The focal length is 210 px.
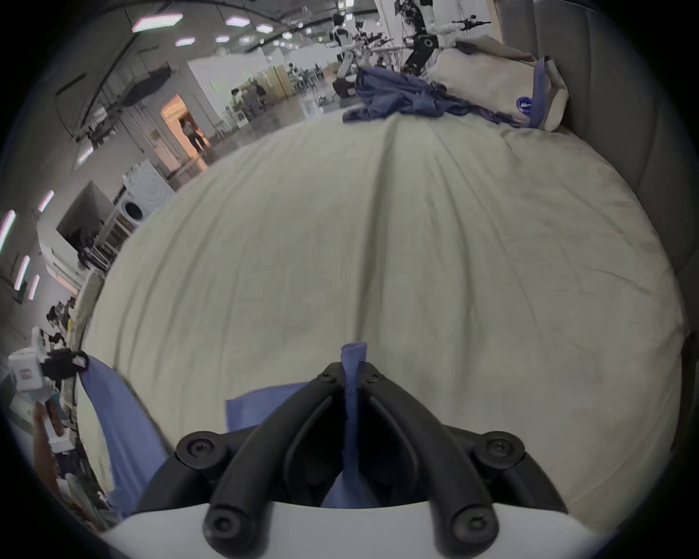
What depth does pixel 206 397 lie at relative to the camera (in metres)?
0.13

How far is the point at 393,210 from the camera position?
6.91 inches

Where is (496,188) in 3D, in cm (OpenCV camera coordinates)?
(14.3, -8.9, 15.6)

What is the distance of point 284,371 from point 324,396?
0.06m

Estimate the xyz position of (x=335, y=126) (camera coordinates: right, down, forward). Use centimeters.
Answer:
(-2.8, -31.8, 35.3)

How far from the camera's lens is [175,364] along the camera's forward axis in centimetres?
16.1

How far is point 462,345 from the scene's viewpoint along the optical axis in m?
0.11

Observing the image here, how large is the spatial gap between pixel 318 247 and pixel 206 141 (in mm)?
7063

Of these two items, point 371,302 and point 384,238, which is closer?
point 371,302

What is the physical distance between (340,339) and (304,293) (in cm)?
4.8

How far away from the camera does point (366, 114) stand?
330 mm

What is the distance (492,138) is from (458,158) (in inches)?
3.89

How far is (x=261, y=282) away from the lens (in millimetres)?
179

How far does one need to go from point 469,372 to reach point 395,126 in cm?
36.1

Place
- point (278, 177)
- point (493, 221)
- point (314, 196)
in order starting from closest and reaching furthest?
point (493, 221)
point (314, 196)
point (278, 177)

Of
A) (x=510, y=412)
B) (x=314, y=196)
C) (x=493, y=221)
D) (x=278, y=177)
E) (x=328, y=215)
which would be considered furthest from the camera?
(x=278, y=177)

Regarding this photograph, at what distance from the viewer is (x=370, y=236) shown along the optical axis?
0.17 meters

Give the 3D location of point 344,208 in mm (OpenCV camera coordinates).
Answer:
(-4, -70, 196)

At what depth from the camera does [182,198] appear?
0.47 meters

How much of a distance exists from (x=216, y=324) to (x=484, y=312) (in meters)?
0.22

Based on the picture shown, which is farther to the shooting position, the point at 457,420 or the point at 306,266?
the point at 306,266

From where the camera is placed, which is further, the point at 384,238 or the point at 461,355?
the point at 384,238

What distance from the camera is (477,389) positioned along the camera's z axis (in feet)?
0.30
